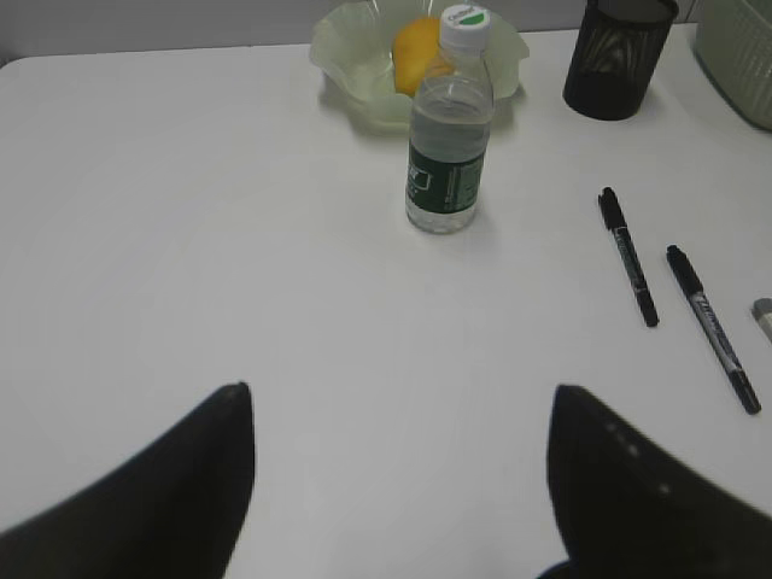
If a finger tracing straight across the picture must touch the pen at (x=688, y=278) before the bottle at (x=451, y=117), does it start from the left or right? Right
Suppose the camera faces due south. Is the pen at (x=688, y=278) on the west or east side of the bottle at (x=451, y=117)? West
